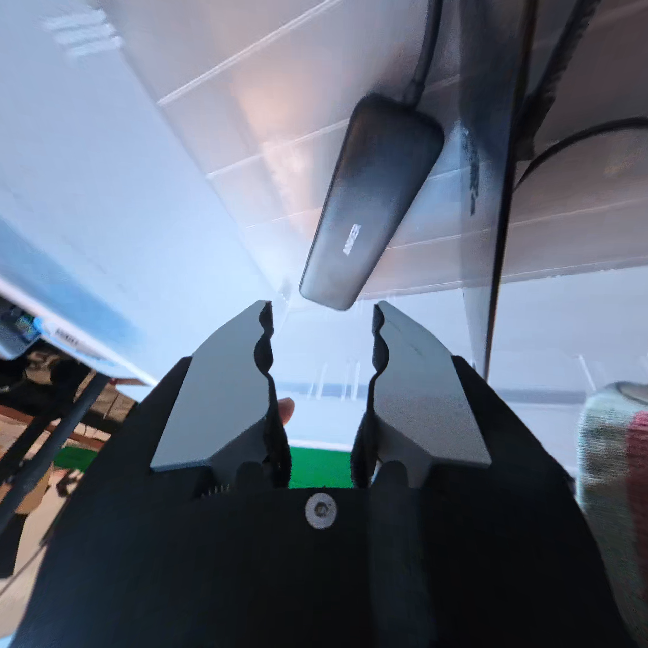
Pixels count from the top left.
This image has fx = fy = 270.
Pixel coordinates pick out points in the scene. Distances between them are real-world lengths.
Judging from the image, how far is the point at (133, 202) from the point at (117, 110)? Roughly is fine. around 54 mm
Give the depth of the point at (117, 110) relative to the camera. Roughly is fine. around 135 mm
Measure the point at (100, 178) to the hub @ (371, 203), straight line. Roughly is fine. around 167 mm
Distance of the point at (284, 162) relative to the point at (462, 35)? Roughly is fine. around 83 mm
The point at (253, 385) vs the hub @ (371, 203), which is nearer the lens? the point at (253, 385)
Camera distance of the point at (462, 35)? Roughly is fine. around 92 mm
I wonder if the point at (284, 162) is further away from the camera than the point at (133, 202). no
